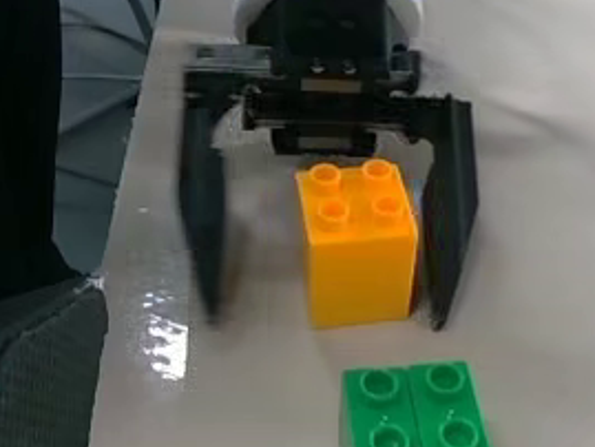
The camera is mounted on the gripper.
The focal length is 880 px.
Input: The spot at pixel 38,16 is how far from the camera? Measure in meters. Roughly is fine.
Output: Around 0.80 meters.
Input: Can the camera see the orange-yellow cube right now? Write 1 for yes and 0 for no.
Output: 1
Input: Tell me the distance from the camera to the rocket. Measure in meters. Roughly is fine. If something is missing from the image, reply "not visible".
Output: not visible
